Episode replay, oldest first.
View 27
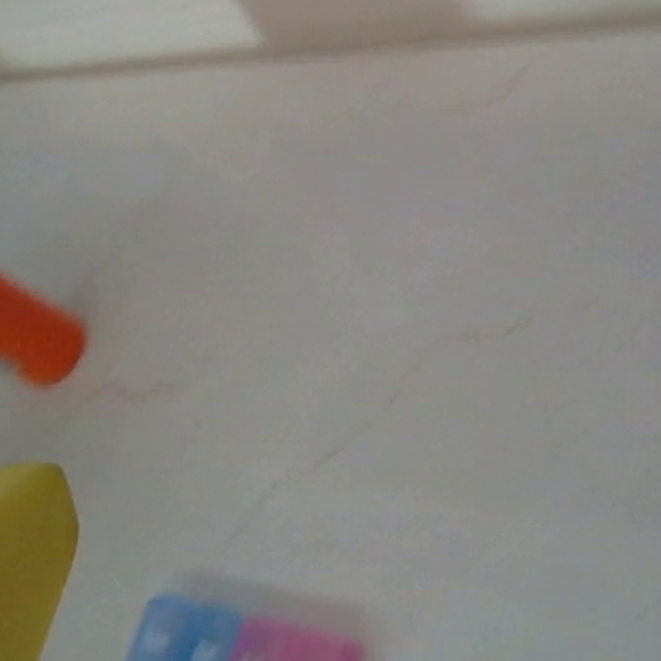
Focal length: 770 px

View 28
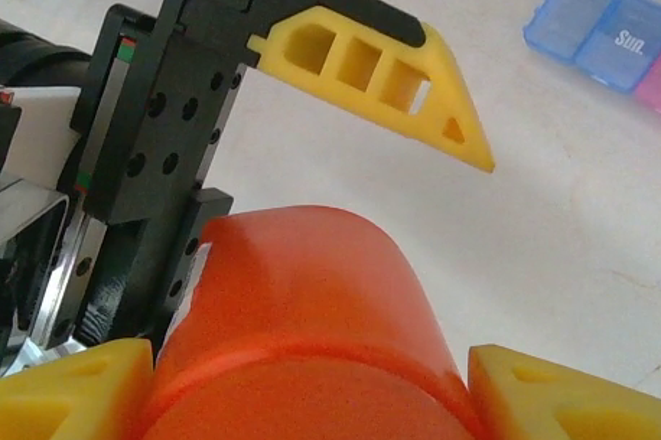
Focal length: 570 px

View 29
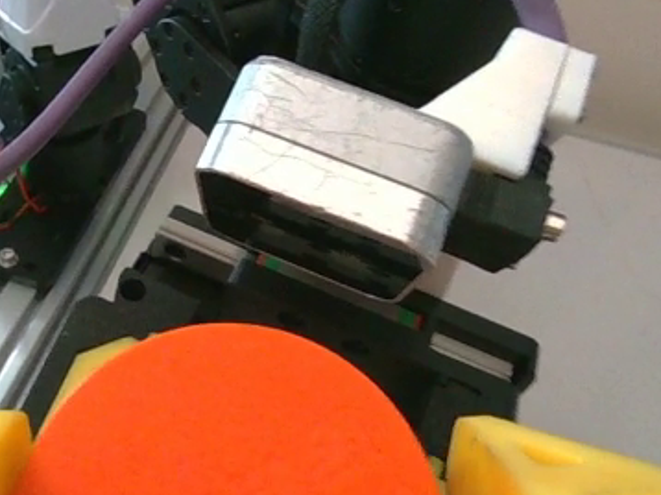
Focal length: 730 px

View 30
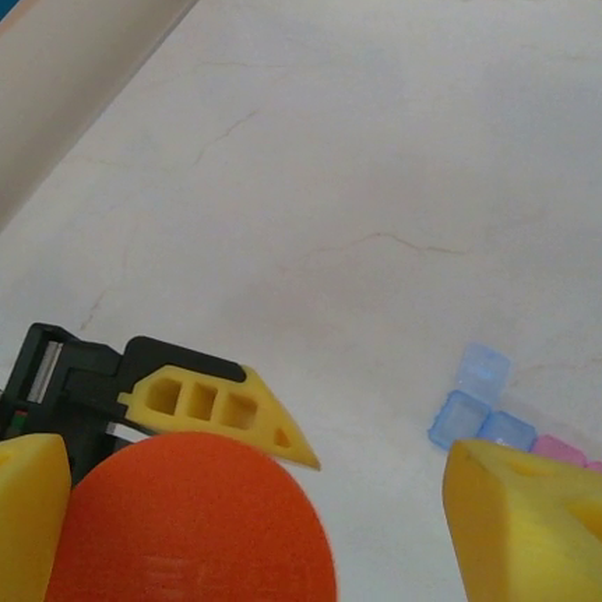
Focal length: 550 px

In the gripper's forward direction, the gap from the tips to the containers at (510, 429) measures 7.5 inches.
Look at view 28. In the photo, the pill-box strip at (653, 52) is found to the right of the gripper.
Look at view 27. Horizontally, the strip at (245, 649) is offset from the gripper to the left.
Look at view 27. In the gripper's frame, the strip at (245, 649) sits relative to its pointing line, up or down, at 10.3 inches down.
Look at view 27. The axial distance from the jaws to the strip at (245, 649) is 6.2 inches.
